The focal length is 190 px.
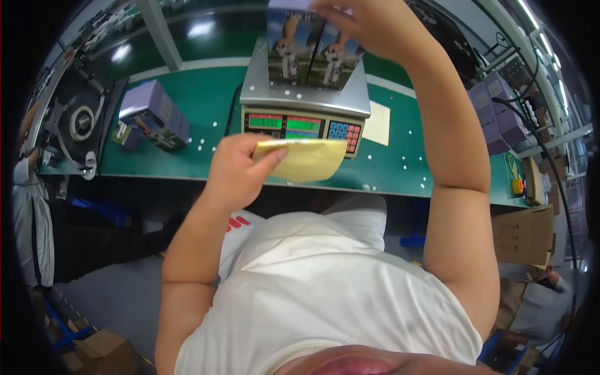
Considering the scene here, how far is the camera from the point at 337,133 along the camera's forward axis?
403mm

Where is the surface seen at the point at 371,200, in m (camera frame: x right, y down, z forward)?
(0.222, 0.016, 0.636)

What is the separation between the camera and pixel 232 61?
1.451ft

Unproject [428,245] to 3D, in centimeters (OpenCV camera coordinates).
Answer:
(19.1, 7.8, 25.3)

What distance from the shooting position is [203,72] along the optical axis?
0.408 metres

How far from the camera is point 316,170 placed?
0.299 metres

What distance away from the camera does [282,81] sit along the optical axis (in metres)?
0.341

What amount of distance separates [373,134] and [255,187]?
0.368 meters

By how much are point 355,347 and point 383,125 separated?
519 millimetres

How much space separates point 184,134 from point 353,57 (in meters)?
0.386

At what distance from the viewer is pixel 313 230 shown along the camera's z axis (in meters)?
0.379

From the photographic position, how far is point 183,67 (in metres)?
0.401

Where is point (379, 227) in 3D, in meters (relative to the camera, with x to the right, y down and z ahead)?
(0.241, 0.106, 0.600)

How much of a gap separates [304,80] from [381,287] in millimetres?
382

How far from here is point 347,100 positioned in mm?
372

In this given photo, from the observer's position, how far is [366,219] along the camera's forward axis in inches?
23.04
